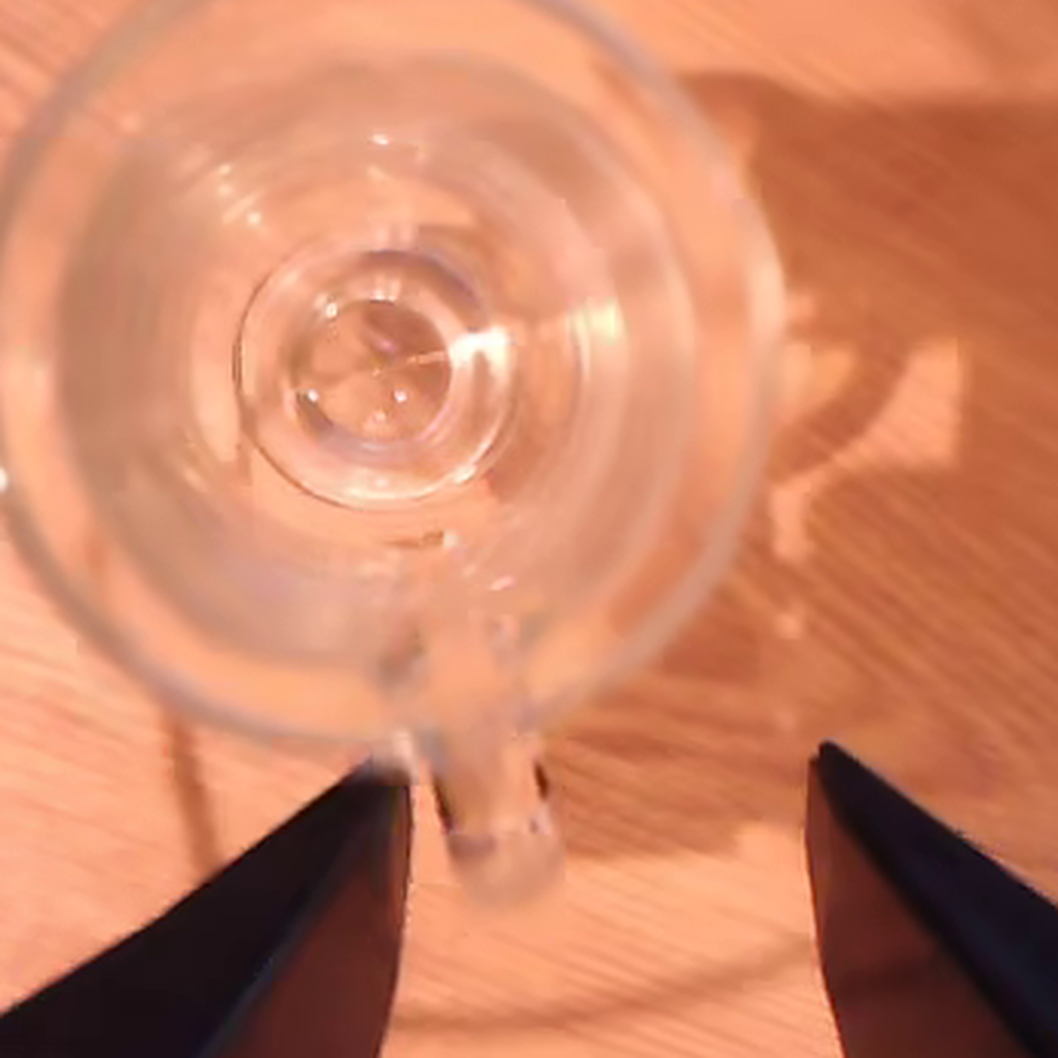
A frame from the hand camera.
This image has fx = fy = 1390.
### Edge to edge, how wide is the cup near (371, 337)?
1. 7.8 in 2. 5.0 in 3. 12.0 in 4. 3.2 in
2.

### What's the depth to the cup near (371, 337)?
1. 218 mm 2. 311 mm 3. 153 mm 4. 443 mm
1.

